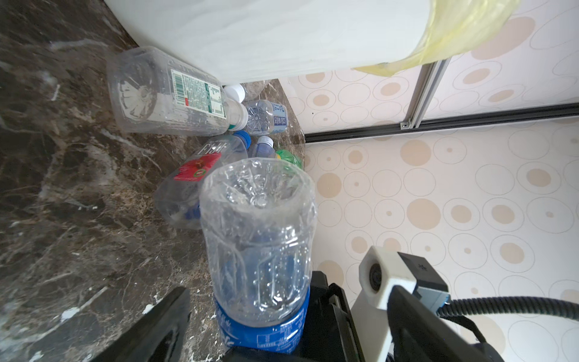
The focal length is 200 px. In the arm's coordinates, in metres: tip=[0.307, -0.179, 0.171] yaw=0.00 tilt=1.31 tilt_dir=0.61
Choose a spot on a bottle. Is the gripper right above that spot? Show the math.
Bottle: pixel (175, 196)
Where the gripper would land: (65, 268)
Gap right in the picture ≈ 0.056 m
Gap up in the picture ≈ 0.048 m
Picture right, in the arm's axes = (cos(yaw), sin(yaw)) = (cos(0.00), sin(0.00)) = (1.000, 0.000)
Picture up, in the arm's axes = (-sin(yaw), cos(yaw)) = (0.000, 1.000)
Move = gap right × picture right + gap up × picture up = 0.056 × (1.000, 0.000) + 0.048 × (0.000, 1.000) = (0.056, 0.048) m
Target = tip + move = (0.307, -0.179) + (0.056, 0.048) = (0.363, -0.131) m
Distance to move = √(0.056² + 0.048²) = 0.074 m
Lined up (within 0.02 m)? 0.074 ≥ 0.02, so no
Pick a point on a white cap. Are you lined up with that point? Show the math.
White cap: pixel (234, 91)
Where the gripper would land: (65, 268)
Gap right in the picture ≈ 0.162 m
Gap up in the picture ≈ 0.206 m
Picture right, in the arm's axes = (cos(yaw), sin(yaw)) = (cos(0.00), sin(0.00)) = (1.000, 0.000)
Picture up, in the arm's axes = (-sin(yaw), cos(yaw)) = (0.000, 1.000)
Move = gap right × picture right + gap up × picture up = 0.162 × (1.000, 0.000) + 0.206 × (0.000, 1.000) = (0.162, 0.206) m
Target = tip + move = (0.307, -0.179) + (0.162, 0.206) = (0.469, 0.027) m
Distance to move = √(0.162² + 0.206²) = 0.262 m
Lined up (within 0.02 m)? 0.262 ≥ 0.02, so no
